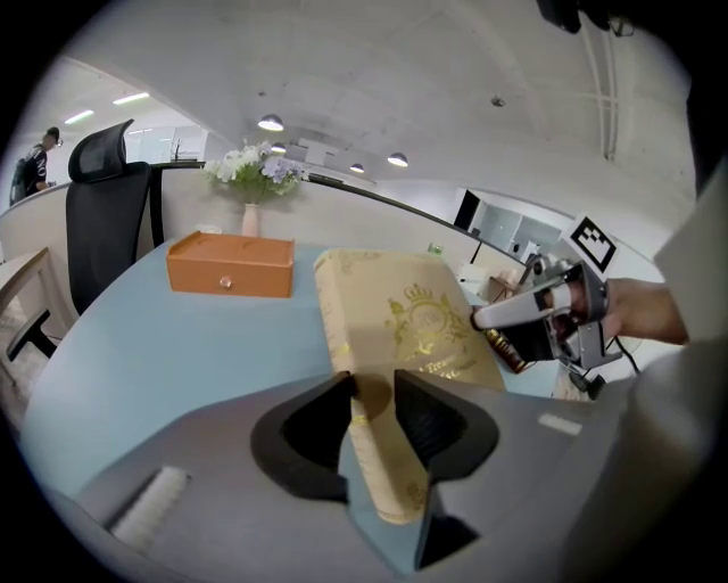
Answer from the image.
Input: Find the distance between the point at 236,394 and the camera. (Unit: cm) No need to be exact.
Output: 15 cm
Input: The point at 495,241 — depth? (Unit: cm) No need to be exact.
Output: 414 cm
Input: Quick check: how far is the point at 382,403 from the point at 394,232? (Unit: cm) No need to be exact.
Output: 80 cm
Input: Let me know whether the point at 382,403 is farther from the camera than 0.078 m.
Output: yep
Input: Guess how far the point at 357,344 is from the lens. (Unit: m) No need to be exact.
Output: 0.11 m
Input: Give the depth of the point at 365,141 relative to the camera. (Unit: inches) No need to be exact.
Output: 170 in
